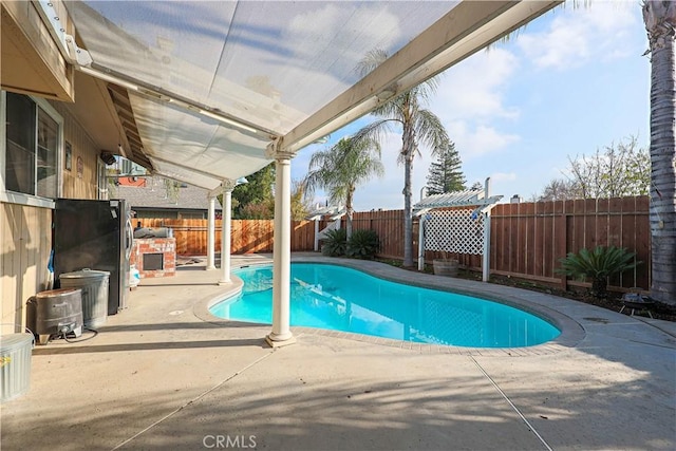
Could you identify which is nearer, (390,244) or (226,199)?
(226,199)

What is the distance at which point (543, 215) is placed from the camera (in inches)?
321

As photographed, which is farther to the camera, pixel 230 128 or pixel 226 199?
pixel 226 199

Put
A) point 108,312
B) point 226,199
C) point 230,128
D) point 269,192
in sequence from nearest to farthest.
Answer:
point 230,128
point 108,312
point 226,199
point 269,192

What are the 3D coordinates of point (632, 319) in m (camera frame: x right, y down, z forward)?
(4.43, 1.41, 5.10)

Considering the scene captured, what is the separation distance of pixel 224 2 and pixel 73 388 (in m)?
3.22

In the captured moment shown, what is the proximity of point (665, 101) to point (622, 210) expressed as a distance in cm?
203

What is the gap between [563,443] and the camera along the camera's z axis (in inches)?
85.5

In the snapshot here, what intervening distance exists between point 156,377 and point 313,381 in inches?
56.2

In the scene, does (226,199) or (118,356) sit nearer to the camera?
(118,356)

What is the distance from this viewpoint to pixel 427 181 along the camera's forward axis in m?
39.6

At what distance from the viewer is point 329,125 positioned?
3.29 metres

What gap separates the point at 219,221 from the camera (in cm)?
1753

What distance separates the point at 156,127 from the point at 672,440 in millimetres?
6102

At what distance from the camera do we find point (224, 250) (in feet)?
26.4

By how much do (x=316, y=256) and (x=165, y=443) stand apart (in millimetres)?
12963

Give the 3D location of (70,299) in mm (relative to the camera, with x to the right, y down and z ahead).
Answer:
(-3104, 857, 3930)

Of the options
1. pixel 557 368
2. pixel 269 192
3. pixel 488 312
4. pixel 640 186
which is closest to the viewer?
pixel 557 368

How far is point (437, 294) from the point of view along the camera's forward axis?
816cm

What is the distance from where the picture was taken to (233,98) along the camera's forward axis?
312 cm

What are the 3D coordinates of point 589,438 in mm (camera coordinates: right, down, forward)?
(1652, 1399, 2223)

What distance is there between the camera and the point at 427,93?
35.9 ft

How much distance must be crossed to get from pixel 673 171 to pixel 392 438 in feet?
20.9
